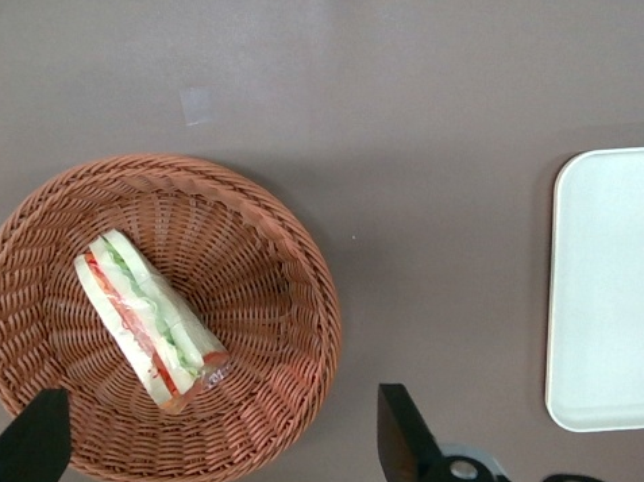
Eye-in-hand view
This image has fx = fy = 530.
Please report the left/right offset of the reddish-brown woven basket at (270, 262) from the gripper. Reply in plain English.
Answer: Laterally, the reddish-brown woven basket at (270, 262) lies away from the gripper tips by 0.024 m to the right.
How far forward, along the gripper's axis, is the reddish-brown woven basket at (270, 262) from the tips of the jaws? Reply in plain English.
Answer: The axial distance from the jaws to the reddish-brown woven basket at (270, 262) is 0.280 m.
which way to nudge the arm for the cream tray at (619, 289), left or right
Reply in plain English.
Answer: Aligning the TCP with the cream tray at (619, 289) requires a shift to the right.
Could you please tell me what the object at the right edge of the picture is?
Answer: It is a white rectangular tray with rounded corners.
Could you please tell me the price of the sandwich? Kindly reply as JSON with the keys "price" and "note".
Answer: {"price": null, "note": "The price can't be told from the photo."}
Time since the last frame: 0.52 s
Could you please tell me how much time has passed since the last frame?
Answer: 0.52 s
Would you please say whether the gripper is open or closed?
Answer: The gripper is open.
How far should the end effector advance along its axis to be level with the cream tray at (619, 289)? Reply in plain English.
Answer: In the pointing direction, the distance still to close between the jaws and the cream tray at (619, 289) is 0.289 m.
